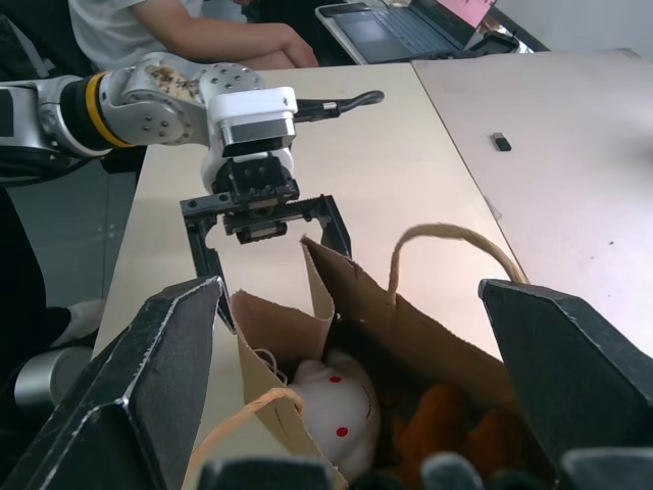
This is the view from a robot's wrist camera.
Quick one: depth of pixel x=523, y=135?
It's roughly 539mm from the lens.
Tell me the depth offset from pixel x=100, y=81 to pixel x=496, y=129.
The gap is 248mm.
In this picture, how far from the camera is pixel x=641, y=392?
I'd estimate 57mm.
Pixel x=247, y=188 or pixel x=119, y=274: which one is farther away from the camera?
The more distant is pixel x=119, y=274.
